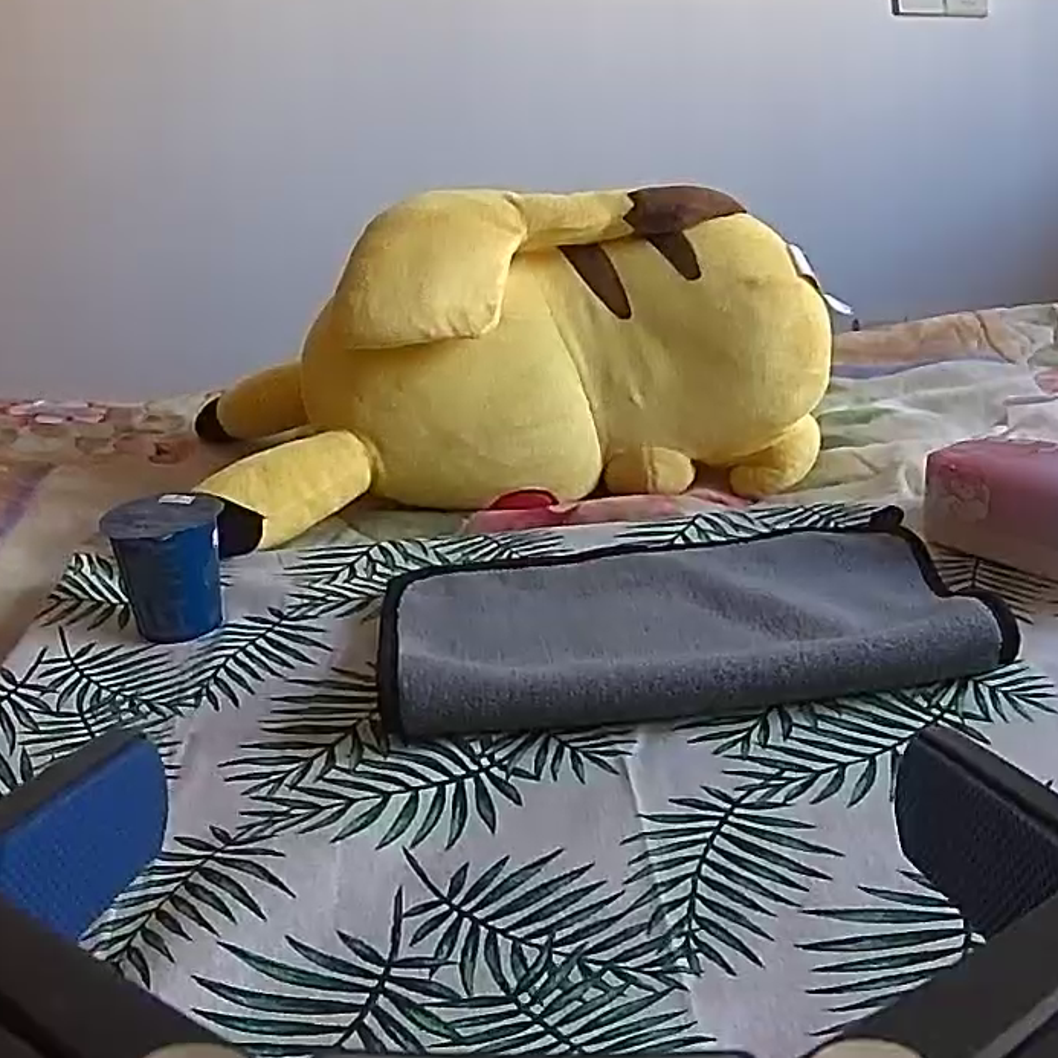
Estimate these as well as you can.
Which has the larger distance to the camera, the grey towel at pixel column 617, row 634 or the yellow plush toy at pixel column 498, row 345?

yellow plush toy

The small blue cup at pixel column 167, row 551: how long? Use centimetres. Just the number.

7.9

Camera distance of the small blue cup at pixel column 167, row 551? Use centimetres. Just the number.

56.8

